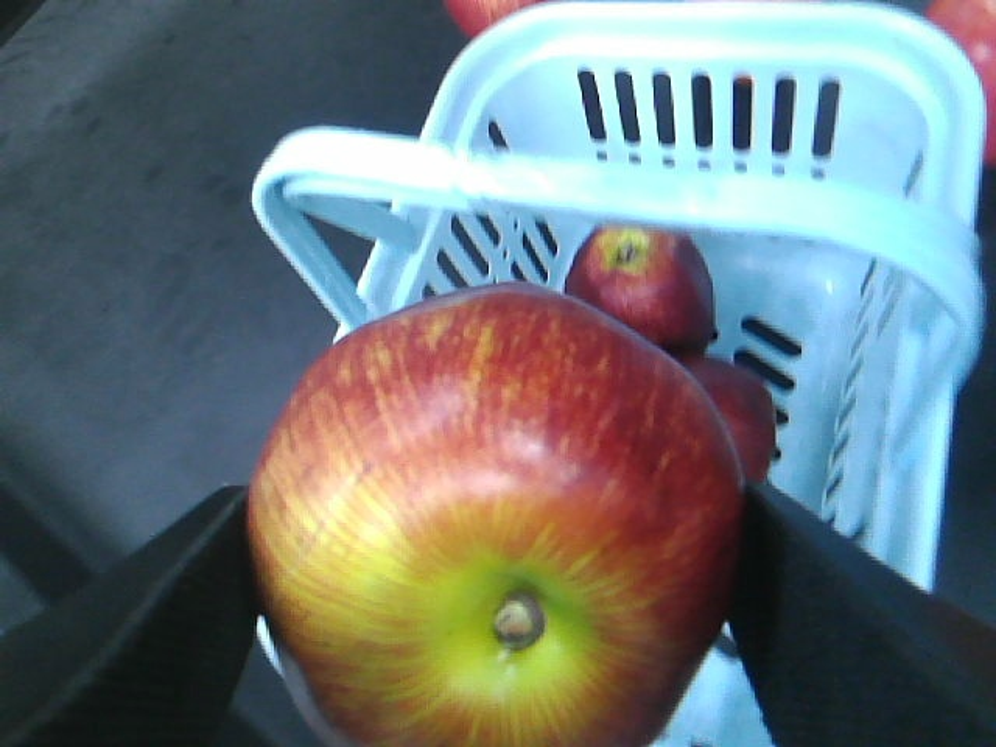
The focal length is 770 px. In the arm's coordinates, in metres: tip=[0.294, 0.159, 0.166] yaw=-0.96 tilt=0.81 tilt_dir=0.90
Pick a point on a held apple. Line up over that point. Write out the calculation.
Held apple: at (498, 522)
Going straight down, the gripper lands at: (494, 544)
Offset right in the image ≈ 0.007 m
Offset up in the image ≈ -0.001 m
Image right, in the arm's axes = (cos(yaw), sin(yaw)) = (cos(-0.96), sin(-0.96)) = (0.574, -0.819)
Image up, in the arm's axes = (-sin(yaw), cos(yaw)) = (0.819, 0.574)
Move = offset right · image right + offset up · image up = 0.007 · (0.574, -0.819) + (-0.001) · (0.819, 0.574) = (0.003, -0.006) m
Target = tip + move = (0.294, 0.159) + (0.003, -0.006) = (0.297, 0.153) m
Distance to move = √(0.003² + (-0.006)²) = 0.007 m
Lined up before moving (within 0.02 m)? 0.007 < 0.02, so yes
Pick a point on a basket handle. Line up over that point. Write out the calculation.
Basket handle: at (623, 187)
Going straight down, the gripper lands at: (494, 544)
Offset right in the image ≈ 0.021 m
Offset up in the image ≈ 0.081 m
Image right, in the arm's axes = (cos(yaw), sin(yaw)) = (cos(-0.96), sin(-0.96)) = (0.574, -0.819)
Image up, in the arm's axes = (-sin(yaw), cos(yaw)) = (0.819, 0.574)
Move = offset right · image right + offset up · image up = 0.021 · (0.574, -0.819) + 0.081 · (0.819, 0.574) = (0.078, 0.029) m
Target = tip + move = (0.294, 0.159) + (0.078, 0.029) = (0.372, 0.188) m
Distance to move = √(0.078² + 0.029²) = 0.083 m
Lined up before moving (within 0.02 m)? 0.083 ≥ 0.02, so no
